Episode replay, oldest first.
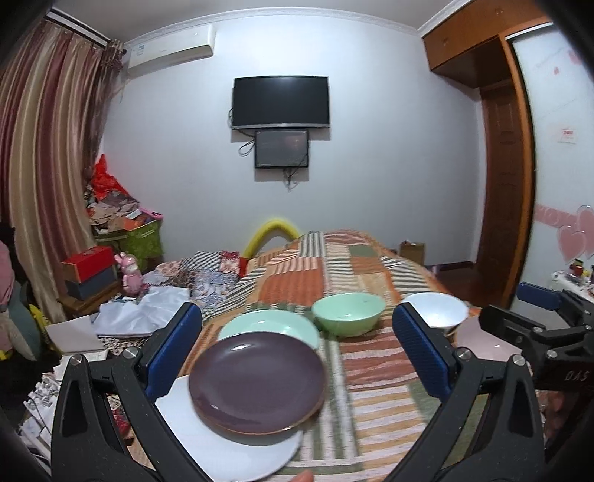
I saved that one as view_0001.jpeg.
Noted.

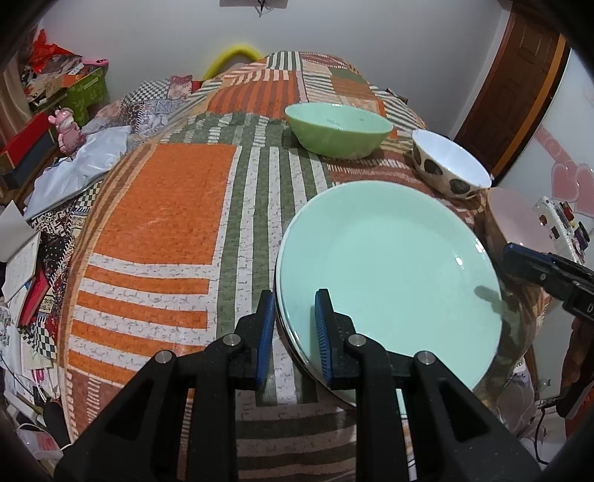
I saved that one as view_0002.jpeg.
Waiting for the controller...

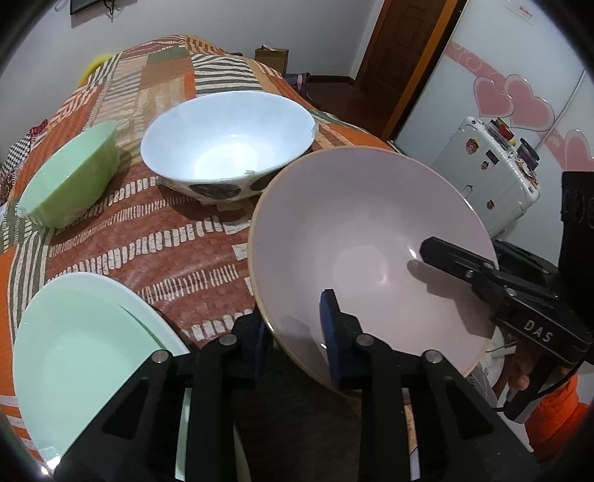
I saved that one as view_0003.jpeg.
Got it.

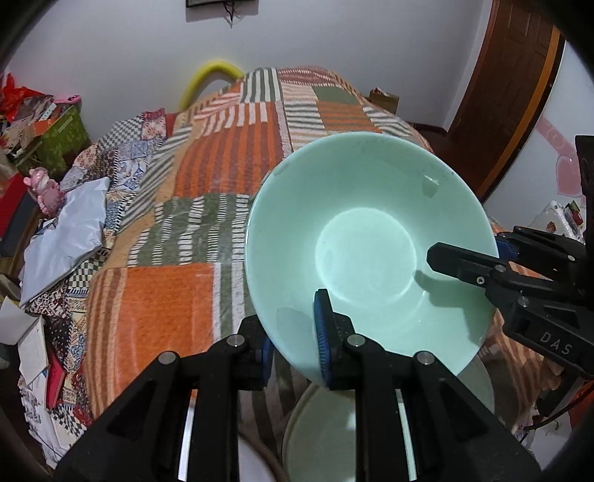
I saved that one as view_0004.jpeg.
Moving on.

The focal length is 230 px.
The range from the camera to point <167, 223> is 0.26 meters.
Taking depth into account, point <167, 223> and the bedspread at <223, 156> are 0.14 meters apart.
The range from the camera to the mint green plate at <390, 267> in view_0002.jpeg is 0.15 meters.
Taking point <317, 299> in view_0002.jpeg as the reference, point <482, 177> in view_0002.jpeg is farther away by 0.15 meters.
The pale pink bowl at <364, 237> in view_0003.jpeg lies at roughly 0.17 meters from the camera.
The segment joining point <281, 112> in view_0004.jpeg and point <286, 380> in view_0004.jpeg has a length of 0.47 meters.
